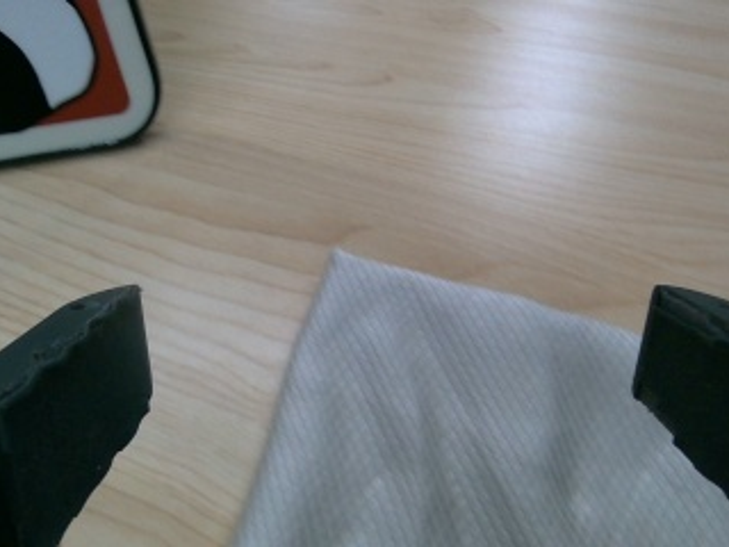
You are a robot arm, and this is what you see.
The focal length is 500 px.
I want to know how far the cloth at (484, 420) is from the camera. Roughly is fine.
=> 15 cm
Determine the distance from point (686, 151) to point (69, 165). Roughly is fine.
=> 27 cm
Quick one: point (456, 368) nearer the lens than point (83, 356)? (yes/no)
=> No
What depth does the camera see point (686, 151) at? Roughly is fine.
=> 22 cm
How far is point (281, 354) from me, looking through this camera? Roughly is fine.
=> 17 cm
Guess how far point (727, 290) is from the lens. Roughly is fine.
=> 18 cm
